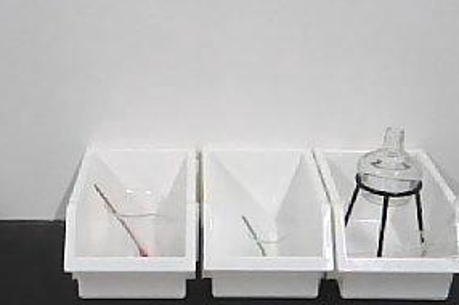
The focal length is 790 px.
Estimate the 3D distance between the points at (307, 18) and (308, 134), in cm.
16.0
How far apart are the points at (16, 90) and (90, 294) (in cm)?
30.8
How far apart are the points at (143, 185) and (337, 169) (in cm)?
27.3
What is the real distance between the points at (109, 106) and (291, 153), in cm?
25.9
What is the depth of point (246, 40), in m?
1.048
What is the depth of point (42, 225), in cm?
113.8
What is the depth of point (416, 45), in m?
1.047
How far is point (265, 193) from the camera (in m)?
1.121
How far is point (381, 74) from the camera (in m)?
1.062
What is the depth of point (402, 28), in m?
1.039
